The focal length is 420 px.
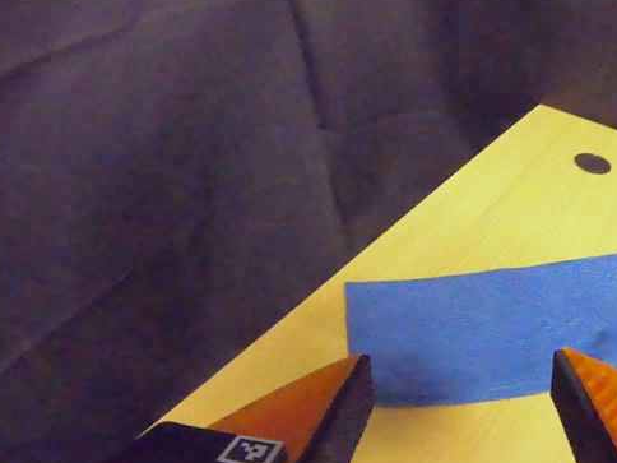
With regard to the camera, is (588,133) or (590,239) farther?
(588,133)

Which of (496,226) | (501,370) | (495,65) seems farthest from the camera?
(495,65)

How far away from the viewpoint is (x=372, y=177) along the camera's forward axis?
0.789 metres

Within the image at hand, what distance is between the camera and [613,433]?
0.067m

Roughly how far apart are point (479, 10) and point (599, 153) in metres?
0.305

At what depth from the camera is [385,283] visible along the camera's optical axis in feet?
1.171

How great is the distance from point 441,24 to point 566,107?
0.252 m

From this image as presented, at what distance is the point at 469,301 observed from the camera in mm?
319

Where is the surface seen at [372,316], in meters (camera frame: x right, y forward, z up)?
(0.051, 0.335, -0.082)

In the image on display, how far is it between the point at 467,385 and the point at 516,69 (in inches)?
20.22

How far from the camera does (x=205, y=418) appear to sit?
0.981ft

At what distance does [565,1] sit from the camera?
1.251 ft

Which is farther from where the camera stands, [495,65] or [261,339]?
[495,65]

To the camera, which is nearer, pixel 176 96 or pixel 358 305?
pixel 358 305

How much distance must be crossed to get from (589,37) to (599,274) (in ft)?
1.241

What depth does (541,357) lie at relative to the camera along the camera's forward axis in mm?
261

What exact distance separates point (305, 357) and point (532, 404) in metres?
0.182

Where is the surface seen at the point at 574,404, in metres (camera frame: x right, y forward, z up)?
(0.074, 0.094, -0.063)

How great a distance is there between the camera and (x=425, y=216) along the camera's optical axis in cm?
40.8

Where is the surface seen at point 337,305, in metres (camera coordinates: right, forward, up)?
(0.023, 0.357, -0.074)

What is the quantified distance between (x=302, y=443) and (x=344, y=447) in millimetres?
23

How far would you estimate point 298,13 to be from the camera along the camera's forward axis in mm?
553

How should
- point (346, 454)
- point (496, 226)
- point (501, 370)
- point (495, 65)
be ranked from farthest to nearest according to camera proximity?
point (495, 65)
point (496, 226)
point (501, 370)
point (346, 454)
